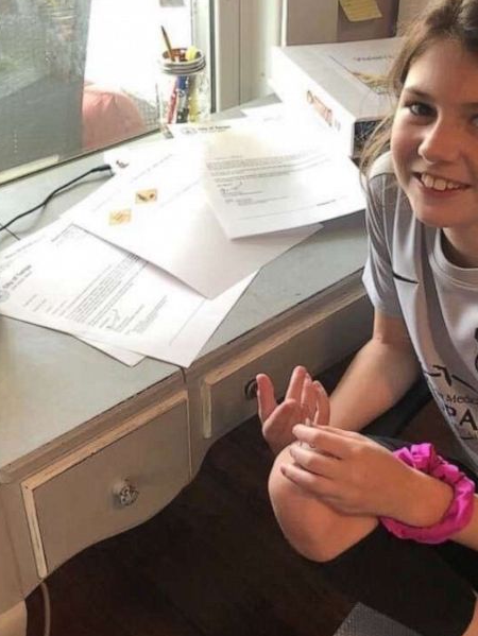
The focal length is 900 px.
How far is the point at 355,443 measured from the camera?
2.71 feet

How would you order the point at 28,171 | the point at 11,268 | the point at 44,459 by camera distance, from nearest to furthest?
1. the point at 44,459
2. the point at 11,268
3. the point at 28,171

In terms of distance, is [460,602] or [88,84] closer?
[460,602]

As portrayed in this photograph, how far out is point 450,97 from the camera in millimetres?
780

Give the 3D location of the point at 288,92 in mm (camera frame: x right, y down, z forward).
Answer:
(74, -338, 1328)

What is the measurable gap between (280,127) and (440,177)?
0.52 metres

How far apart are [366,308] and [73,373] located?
1.29 feet

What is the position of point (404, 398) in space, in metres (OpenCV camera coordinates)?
(0.20, 0.09, 1.07)

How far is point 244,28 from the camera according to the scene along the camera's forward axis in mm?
1418

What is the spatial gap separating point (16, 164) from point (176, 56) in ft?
0.94

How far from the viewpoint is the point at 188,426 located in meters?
0.95

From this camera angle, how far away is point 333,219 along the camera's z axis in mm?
1119

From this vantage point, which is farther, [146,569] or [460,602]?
[146,569]

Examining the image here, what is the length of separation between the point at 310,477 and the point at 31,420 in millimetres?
262

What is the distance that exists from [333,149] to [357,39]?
0.38 meters

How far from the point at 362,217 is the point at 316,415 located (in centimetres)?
35

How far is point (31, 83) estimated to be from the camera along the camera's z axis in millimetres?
1293

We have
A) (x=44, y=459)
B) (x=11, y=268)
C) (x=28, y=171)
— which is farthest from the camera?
(x=28, y=171)

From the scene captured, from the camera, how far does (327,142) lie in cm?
123

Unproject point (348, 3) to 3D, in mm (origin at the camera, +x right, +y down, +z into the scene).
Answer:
(180, -513, 1430)

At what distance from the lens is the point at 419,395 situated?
1.07 meters

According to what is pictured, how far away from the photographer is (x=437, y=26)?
80 cm
